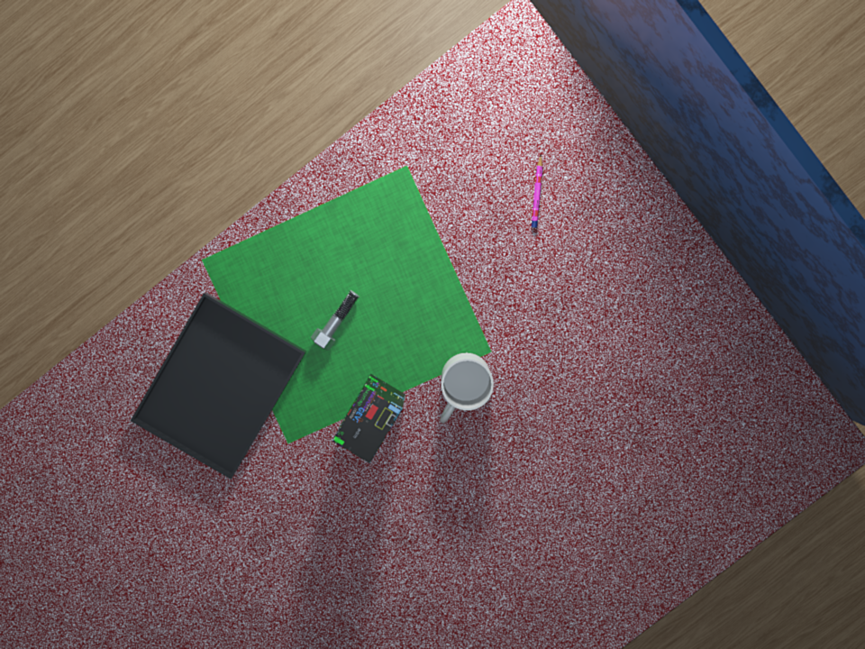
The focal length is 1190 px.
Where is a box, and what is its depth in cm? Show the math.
Location: (369, 418)
Opposite edges: (350, 407), (389, 430)
Span in pixels = √((389 − 350)² + (430 − 407)²) = 45 px
Actual span ≈ 6.6 cm
Depth = focal length × actual span ÷ span in pixels = 1190 × 6.6 ÷ 45 = 174.5 cm
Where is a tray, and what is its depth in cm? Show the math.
Location: (218, 385)
Opposite edges: (180, 450), (255, 321)
Span in pixels = √((255 − 180)² + (450 − 321)²) = 149 px
Actual span ≈ 24.2 cm
Depth = focal length × actual span ÷ span in pixels = 1190 × 24.2 ÷ 149 = 193.3 cm
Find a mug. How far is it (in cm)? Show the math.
Location: (465, 383)
Opposite edges: (442, 387), (492, 389)
Span in pixels = √((492 − 442)² + (389 − 387)²) = 50 px
Actual span ≈ 8.1 cm
Depth = focal length × actual span ÷ span in pixels = 1190 × 8.1 ÷ 50 = 192.8 cm
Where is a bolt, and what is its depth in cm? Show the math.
Location: (334, 323)
Opposite edges: (319, 344), (355, 293)
Span in pixels = √((355 − 319)² + (344 − 293)²) = 62 px
Actual span ≈ 9.9 cm
Depth = focal length × actual span ÷ span in pixels = 1190 × 9.9 ÷ 62 = 190.0 cm
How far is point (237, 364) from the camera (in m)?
1.910
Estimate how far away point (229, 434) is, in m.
1.919
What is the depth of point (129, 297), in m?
2.557
